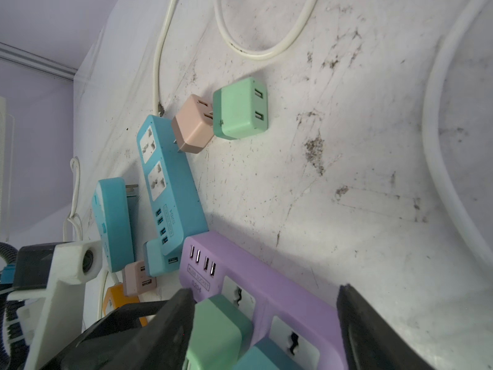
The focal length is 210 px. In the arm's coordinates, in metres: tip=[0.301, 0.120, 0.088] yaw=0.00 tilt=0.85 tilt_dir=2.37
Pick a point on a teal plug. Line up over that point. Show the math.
Teal plug: pixel (259, 355)
Spot straight below the gripper: (324, 260)
Error right in the image ~ -0.023 m
Error up in the image ~ -0.046 m
Image right, in the arm's axes = (cos(yaw), sin(yaw)) = (cos(0.00), sin(0.00)) = (1.000, 0.000)
Image up, in the arm's axes = (-sin(yaw), cos(yaw)) = (0.000, 1.000)
Move = error right * image right + error up * image up = -0.023 * (1.000, 0.000) + (-0.046) * (0.000, 1.000) = (-0.023, -0.046) m
New position = tip + move = (0.301, 0.120) + (-0.023, -0.046) = (0.278, 0.074) m
Distance to move = sqrt((-0.023)**2 + (-0.046)**2) = 0.051 m
Lined up before the move (within 0.02 m)? 0.051 >= 0.02, so no
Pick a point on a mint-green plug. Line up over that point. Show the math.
Mint-green plug: pixel (221, 330)
Spot straight below the gripper: (324, 260)
Error right in the image ~ -0.050 m
Error up in the image ~ -0.038 m
Image right, in the arm's axes = (cos(yaw), sin(yaw)) = (cos(0.00), sin(0.00)) = (1.000, 0.000)
Image up, in the arm's axes = (-sin(yaw), cos(yaw)) = (0.000, 1.000)
Move = error right * image right + error up * image up = -0.050 * (1.000, 0.000) + (-0.038) * (0.000, 1.000) = (-0.050, -0.038) m
New position = tip + move = (0.301, 0.120) + (-0.050, -0.038) = (0.251, 0.082) m
Distance to move = sqrt((-0.050)**2 + (-0.038)**2) = 0.063 m
Lined up before the move (within 0.02 m)? 0.063 >= 0.02, so no
